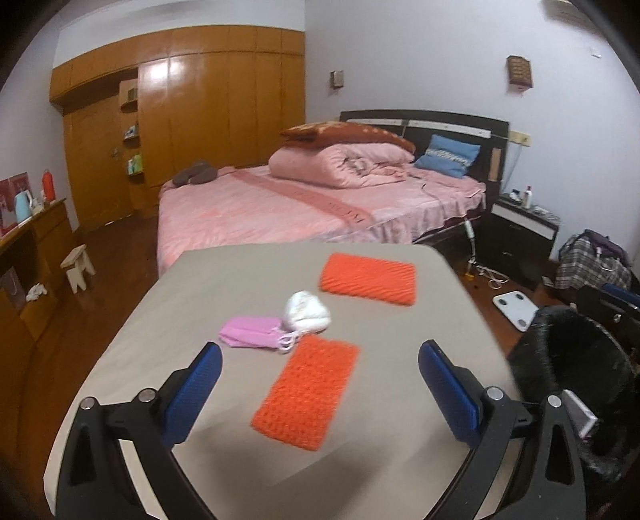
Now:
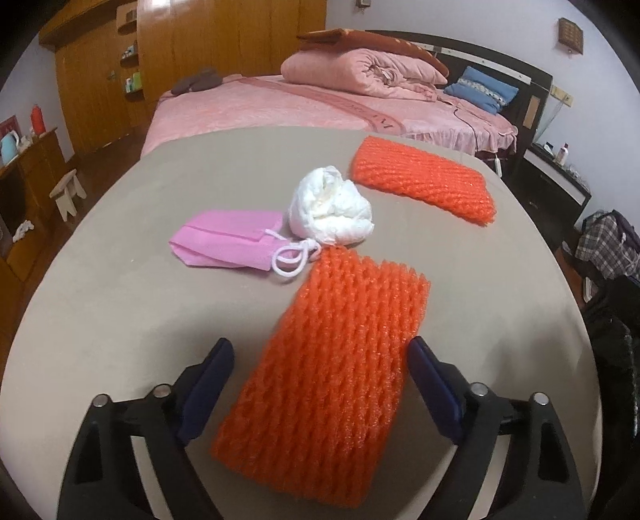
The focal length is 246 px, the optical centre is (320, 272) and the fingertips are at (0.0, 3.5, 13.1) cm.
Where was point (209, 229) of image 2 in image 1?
[242, 327]
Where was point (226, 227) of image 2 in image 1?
[251, 326]
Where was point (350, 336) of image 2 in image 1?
[313, 376]
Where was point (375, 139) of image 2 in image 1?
[337, 256]
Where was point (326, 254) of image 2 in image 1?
[303, 338]
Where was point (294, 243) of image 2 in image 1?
[287, 333]
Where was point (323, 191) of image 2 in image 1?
[300, 306]
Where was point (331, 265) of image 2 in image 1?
[305, 344]
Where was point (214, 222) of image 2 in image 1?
[244, 324]
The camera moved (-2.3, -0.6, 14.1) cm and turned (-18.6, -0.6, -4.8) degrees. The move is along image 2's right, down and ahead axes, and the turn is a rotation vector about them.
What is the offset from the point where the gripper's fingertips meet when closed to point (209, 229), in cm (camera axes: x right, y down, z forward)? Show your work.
Same point in image 1: (242, 327)
Lens distortion: small
Corrected for the turn = (242, 327) rotated by (18.6, 0.6, 4.8) degrees = (245, 240)
Disparity in x = 245 - 209 = 36 px
Pixels from centre = 245 - 320 = -75 px
Depth = (focal length × move right - pixels from centre × move ahead) / disparity = (246 × (-2.3) - (-75) × 14.1) / 36 = (-565.8 - (-1057.5)) / 36 = 491.7 / 36 = 13.7 cm
Right of the camera ≈ -6.7 cm
Down from the camera ≈ -2.6 cm
Offset = (right, down, depth) - fingertips = (-6.7, -2.6, 13.7) - (0.0, 3.5, 13.1) = (-6.7, -6.1, 0.6) cm
Between the fingers? no
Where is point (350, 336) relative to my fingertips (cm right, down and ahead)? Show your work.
Same point in image 1: (313, 376)
Lens distortion: too large to triangulate
Estimated depth ≈ 11.0 cm
Right of the camera = (x - centre x) × depth / focal length = (350 - 320) × 11.0 / 246 = 1.3 cm
Down from the camera = (y - centre y) × depth / focal length = (336 - 272) × 11.0 / 246 = 2.9 cm
Offset = (right, down, depth) - fingertips = (1.3, 2.9, 11.0) - (0.0, 3.5, 13.1) = (1.3, -0.6, -2.1) cm
Between the fingers? maybe
